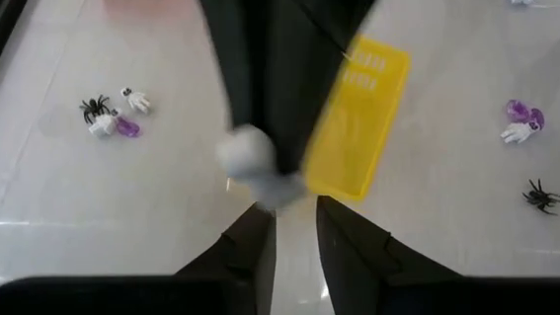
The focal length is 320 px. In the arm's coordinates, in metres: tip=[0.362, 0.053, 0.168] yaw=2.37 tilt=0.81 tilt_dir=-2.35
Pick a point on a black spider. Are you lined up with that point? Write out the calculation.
Black spider: pixel (538, 198)
Where the gripper would land, going straight down: (298, 208)
Error right in the picture ≈ 0.237 m
Error up in the picture ≈ 0.059 m
Picture right, in the arm's axes = (cos(yaw), sin(yaw)) = (cos(2.37), sin(2.37)) = (-0.717, 0.697)
Picture up, in the arm's axes = (-sin(yaw), cos(yaw)) = (-0.697, -0.717)
Move = error right × picture right + error up × picture up = 0.237 × (-0.717, 0.697) + 0.059 × (-0.697, -0.717) = (-0.211, 0.123) m
Target = tip + move = (0.362, 0.053) + (-0.211, 0.123) = (0.151, 0.176) m
Length of the move = √((-0.211)² + 0.123²) = 0.244 m
Lined up (within 0.02 m)? 0.244 ≥ 0.02, so no
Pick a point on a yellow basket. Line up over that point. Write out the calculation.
Yellow basket: pixel (359, 114)
Where the gripper would land, going straight down: (298, 208)
Error right in the picture ≈ 0.081 m
Error up in the picture ≈ 0.145 m
Picture right, in the arm's axes = (cos(yaw), sin(yaw)) = (cos(2.37), sin(2.37)) = (-0.717, 0.697)
Picture up, in the arm's axes = (-sin(yaw), cos(yaw)) = (-0.697, -0.717)
Move = error right × picture right + error up × picture up = 0.081 × (-0.717, 0.697) + 0.145 × (-0.697, -0.717) = (-0.159, -0.048) m
Target = tip + move = (0.362, 0.053) + (-0.159, -0.048) = (0.203, 0.005) m
Length of the move = √((-0.159)² + (-0.048)²) = 0.166 m
Lined up before the move (within 0.02 m)? 0.166 ≥ 0.02, so no
